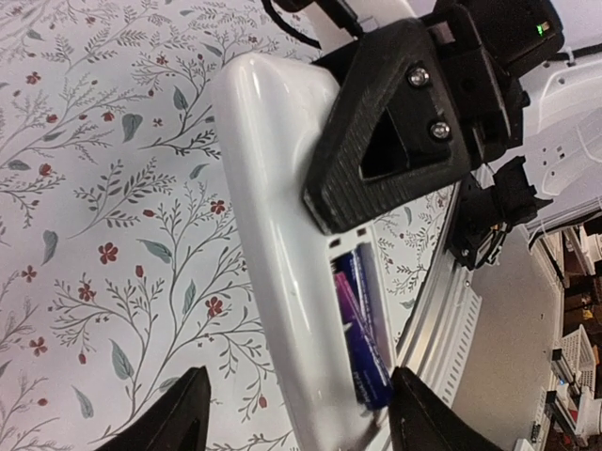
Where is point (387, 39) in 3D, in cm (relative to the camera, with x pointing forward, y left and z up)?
(9.5, -3.0, 6.2)

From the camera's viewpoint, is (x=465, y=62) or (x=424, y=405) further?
(x=465, y=62)

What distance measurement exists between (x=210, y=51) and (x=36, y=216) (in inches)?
10.49

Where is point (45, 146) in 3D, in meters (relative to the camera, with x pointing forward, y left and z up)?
(0.214, 0.219, 0.065)

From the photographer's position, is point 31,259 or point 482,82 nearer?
point 482,82

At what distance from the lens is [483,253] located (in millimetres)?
444

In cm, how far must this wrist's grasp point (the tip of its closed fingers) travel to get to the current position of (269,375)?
17.9

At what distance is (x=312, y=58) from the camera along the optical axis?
430 millimetres

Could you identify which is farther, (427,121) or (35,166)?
(35,166)

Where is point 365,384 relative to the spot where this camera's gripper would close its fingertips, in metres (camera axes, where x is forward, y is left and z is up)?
(-0.006, -0.020, 0.003)

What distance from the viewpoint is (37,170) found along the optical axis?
20.5cm

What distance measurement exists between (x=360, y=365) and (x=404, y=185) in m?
0.056

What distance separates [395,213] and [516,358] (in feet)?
1.245

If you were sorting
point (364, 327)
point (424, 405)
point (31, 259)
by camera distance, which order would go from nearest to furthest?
1. point (424, 405)
2. point (364, 327)
3. point (31, 259)

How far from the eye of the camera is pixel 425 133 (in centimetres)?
10.9

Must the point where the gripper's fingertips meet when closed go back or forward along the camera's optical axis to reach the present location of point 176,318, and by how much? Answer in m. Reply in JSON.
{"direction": "forward", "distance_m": 0.139}

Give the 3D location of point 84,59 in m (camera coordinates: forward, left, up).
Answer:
(0.254, 0.223, 0.168)

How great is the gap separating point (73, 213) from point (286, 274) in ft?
0.736

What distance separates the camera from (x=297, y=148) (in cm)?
7.8

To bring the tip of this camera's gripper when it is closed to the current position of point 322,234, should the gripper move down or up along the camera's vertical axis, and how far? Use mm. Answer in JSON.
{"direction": "up", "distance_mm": 49}

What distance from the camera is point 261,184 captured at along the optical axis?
0.246 ft

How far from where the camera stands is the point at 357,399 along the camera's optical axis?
0.085 m

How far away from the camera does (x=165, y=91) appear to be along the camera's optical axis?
0.292m

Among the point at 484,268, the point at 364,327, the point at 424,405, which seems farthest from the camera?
the point at 484,268

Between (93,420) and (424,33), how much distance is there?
0.988ft

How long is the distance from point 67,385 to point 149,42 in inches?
13.72

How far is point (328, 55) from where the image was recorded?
123 millimetres
